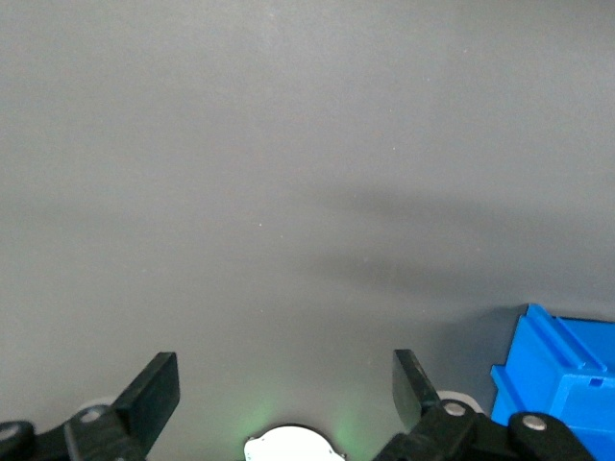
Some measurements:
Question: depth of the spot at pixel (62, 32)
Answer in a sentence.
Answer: The distance between the camera and the spot at pixel (62, 32) comes out to 47.1 centimeters.

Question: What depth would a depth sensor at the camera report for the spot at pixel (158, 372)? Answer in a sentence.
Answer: The distance between the camera and the spot at pixel (158, 372) comes out to 13.3 centimeters.

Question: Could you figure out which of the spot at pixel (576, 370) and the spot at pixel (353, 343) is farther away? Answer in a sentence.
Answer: In this photo, of the spot at pixel (576, 370) and the spot at pixel (353, 343), the more distant one is the spot at pixel (353, 343).

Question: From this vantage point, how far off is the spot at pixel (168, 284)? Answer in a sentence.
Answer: The spot at pixel (168, 284) has a depth from the camera of 58.9 centimeters.

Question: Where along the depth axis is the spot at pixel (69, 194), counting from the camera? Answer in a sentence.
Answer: From the look of it, the spot at pixel (69, 194) is 55.0 centimeters from the camera.

